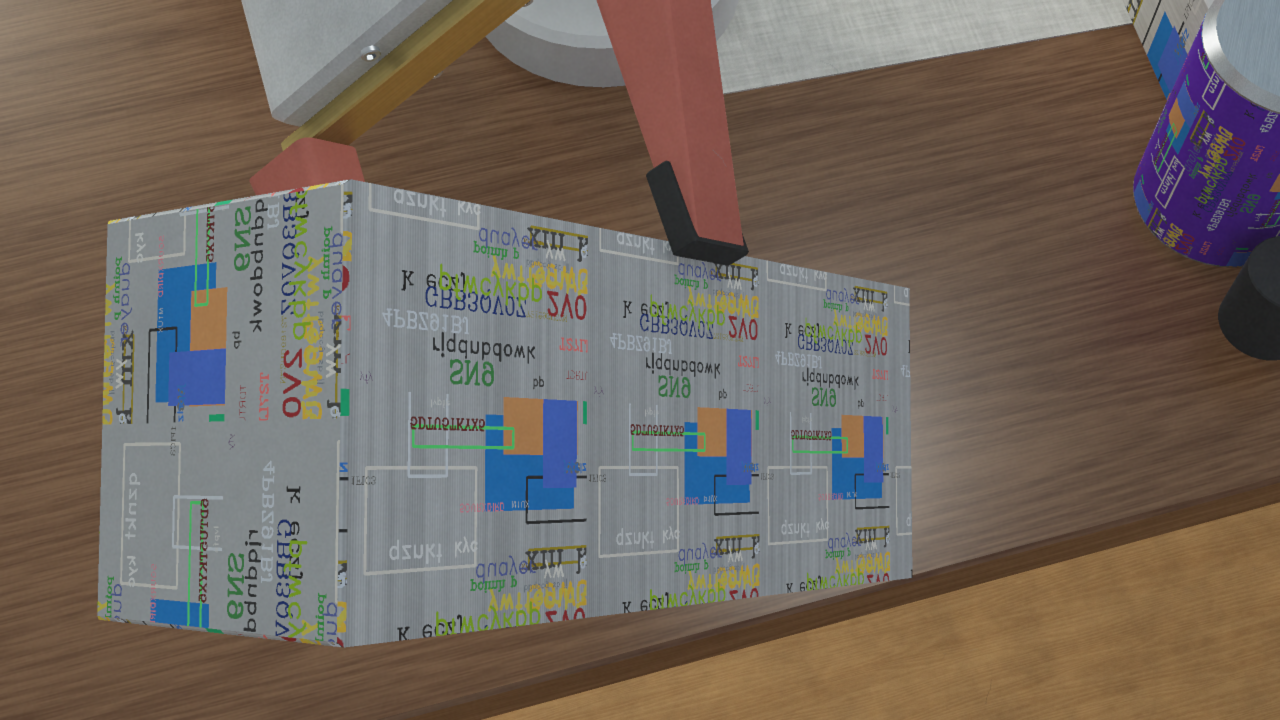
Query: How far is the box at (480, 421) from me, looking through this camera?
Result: Somewhere near 0.267 m.
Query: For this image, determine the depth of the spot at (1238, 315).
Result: Somewhere near 0.632 m.
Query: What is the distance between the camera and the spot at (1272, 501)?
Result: 0.635 m.
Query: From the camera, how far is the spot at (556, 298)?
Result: I'd estimate 0.284 m.
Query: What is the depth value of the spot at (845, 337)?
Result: 0.369 m or so.
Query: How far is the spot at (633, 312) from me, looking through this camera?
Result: Maybe 0.303 m.
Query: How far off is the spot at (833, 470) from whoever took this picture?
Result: Approximately 0.361 m.
